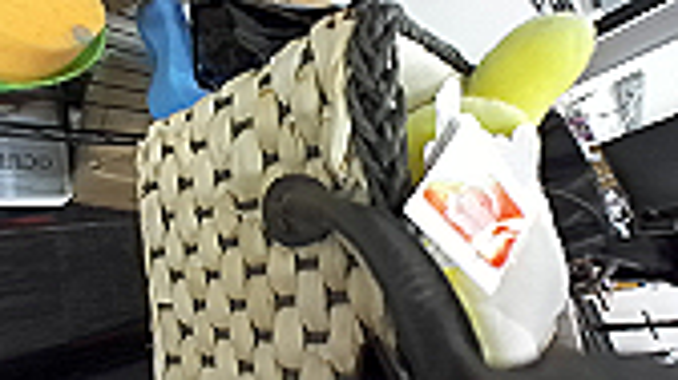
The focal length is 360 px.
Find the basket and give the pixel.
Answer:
(244,252)

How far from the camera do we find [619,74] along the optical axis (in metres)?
1.76

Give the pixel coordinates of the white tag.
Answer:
(470,208)
